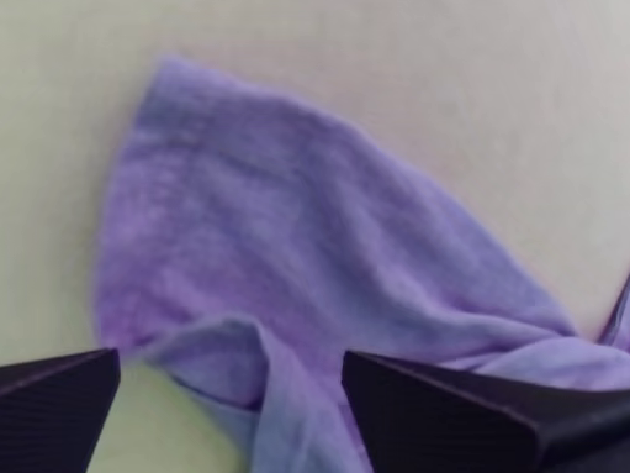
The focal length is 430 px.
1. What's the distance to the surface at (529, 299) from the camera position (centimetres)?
19.1cm
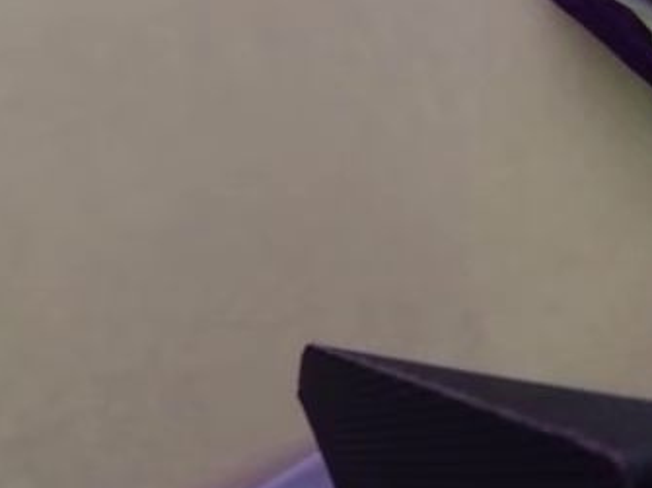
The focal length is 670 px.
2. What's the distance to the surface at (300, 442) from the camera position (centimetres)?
29.0cm
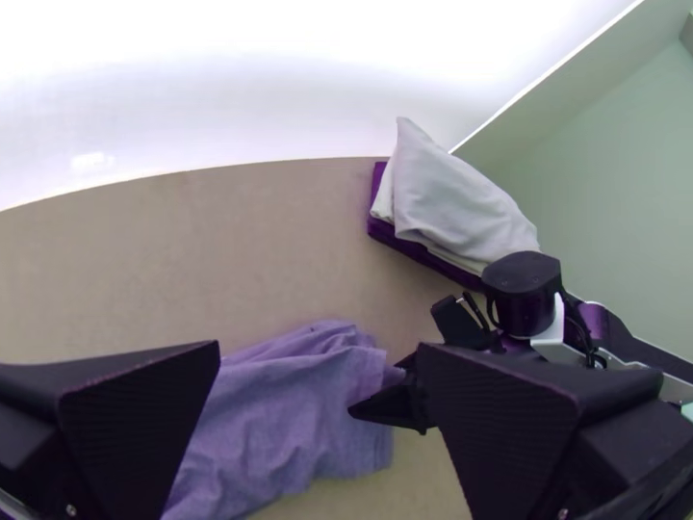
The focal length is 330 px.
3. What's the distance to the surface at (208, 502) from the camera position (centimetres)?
22.2cm
